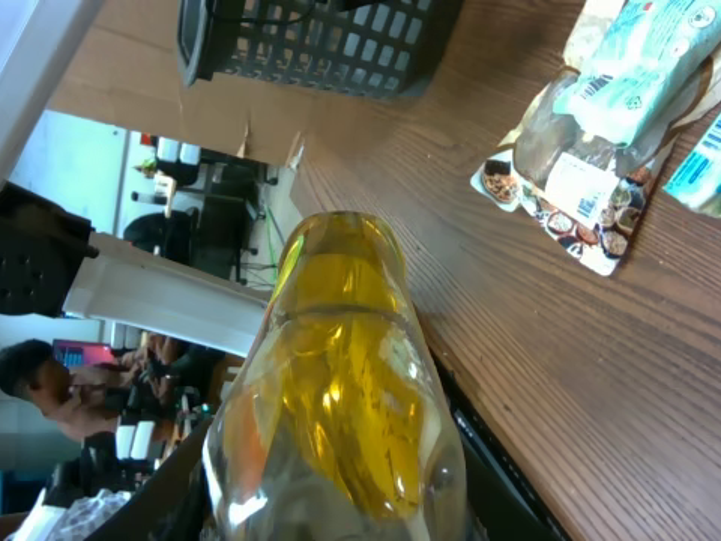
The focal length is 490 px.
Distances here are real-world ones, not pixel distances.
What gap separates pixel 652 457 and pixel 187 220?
9.592 ft

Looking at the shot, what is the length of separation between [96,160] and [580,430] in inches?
132.94

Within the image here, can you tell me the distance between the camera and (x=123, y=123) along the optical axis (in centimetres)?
83.9

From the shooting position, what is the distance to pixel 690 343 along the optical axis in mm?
314

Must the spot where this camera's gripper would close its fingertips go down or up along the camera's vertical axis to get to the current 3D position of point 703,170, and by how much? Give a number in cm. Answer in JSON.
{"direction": "up", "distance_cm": 8.9}

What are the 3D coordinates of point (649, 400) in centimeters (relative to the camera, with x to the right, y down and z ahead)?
(19.3, 8.7, 33.1)

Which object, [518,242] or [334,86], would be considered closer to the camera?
[518,242]

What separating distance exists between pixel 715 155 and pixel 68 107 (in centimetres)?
88.6

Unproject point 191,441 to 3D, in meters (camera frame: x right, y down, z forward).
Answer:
(-0.028, 0.029, 0.081)

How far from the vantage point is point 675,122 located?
0.32 m

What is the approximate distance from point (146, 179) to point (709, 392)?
3.40 metres

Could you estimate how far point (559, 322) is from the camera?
1.314 feet

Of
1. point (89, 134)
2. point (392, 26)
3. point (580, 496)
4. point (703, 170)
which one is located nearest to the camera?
point (703, 170)

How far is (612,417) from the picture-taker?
0.35 metres

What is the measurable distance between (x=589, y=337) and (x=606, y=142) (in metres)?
0.14

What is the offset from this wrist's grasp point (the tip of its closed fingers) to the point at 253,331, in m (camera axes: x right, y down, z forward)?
(-0.096, 0.022, 0.355)

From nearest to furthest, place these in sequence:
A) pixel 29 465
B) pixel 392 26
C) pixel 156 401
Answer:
pixel 392 26, pixel 156 401, pixel 29 465

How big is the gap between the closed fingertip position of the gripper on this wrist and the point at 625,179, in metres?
0.32

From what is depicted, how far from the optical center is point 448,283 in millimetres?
529

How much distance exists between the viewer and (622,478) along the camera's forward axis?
340 millimetres

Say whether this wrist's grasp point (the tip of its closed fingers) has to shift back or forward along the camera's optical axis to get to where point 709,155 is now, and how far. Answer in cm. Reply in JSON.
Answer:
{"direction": "forward", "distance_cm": 17.4}

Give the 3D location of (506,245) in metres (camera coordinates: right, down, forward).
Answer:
(0.136, -0.023, 0.461)

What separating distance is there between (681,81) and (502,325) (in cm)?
23.3

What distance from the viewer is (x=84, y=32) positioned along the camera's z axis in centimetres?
31.0

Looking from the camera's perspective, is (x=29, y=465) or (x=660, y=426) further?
(x=29, y=465)

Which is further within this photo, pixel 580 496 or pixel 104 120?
pixel 104 120

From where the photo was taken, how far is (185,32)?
560mm
